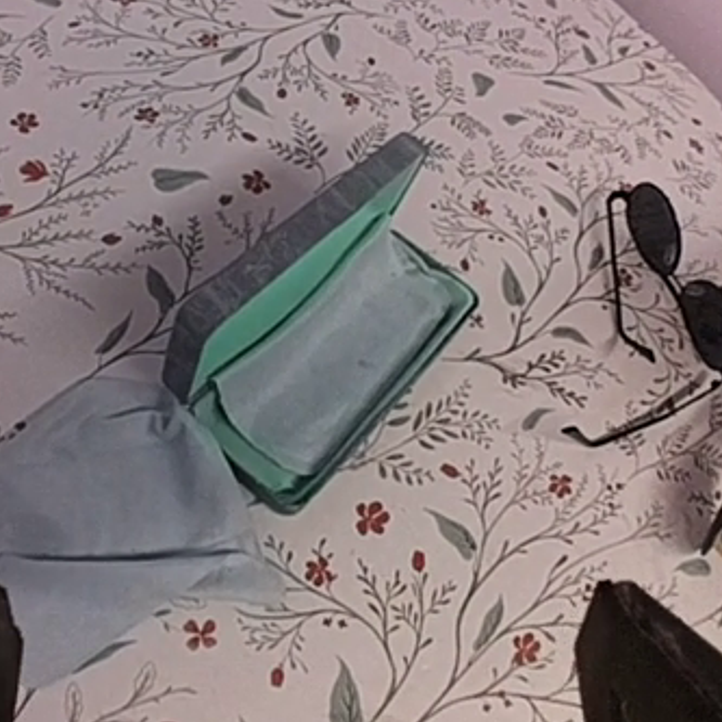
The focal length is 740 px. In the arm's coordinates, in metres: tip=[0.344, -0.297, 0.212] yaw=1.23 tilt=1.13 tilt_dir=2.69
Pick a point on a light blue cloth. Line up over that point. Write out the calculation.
Light blue cloth: pixel (109, 514)
Where the gripper would land: (175, 707)
Gap right in the picture ≈ -0.034 m
Gap up in the picture ≈ 0.077 m
Picture right, in the arm's axes = (cos(yaw), sin(yaw)) = (cos(1.23), sin(1.23)) = (0.334, 0.942)
Picture up, in the arm's axes = (-sin(yaw), cos(yaw)) = (-0.942, 0.334)
Move = gap right × picture right + gap up × picture up = -0.034 × (0.334, 0.942) + 0.077 × (-0.942, 0.334) = (-0.084, -0.006) m
Goal = tip + move = (0.344, -0.297) + (-0.084, -0.006) = (0.260, -0.303) m
Distance to move = √((-0.084)² + (-0.006)²) = 0.084 m
Lined up before the move (within 0.02 m)? 0.084 ≥ 0.02, so no
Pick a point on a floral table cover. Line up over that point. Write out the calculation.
Floral table cover: pixel (3, 178)
Where the gripper would land: (175, 707)
Gap right in the picture ≈ -0.120 m
Gap up in the picture ≈ 0.255 m
Picture right, in the arm's axes = (cos(yaw), sin(yaw)) = (cos(1.23), sin(1.23)) = (0.334, 0.942)
Picture up, in the arm's axes = (-sin(yaw), cos(yaw)) = (-0.942, 0.334)
Move = gap right × picture right + gap up × picture up = -0.120 × (0.334, 0.942) + 0.255 × (-0.942, 0.334) = (-0.280, -0.028) m
Goal = tip + move = (0.344, -0.297) + (-0.280, -0.028) = (0.064, -0.325) m
Distance to move = √((-0.280)² + (-0.028)²) = 0.281 m
Lined up before the move (within 0.02 m)? 0.281 ≥ 0.02, so no
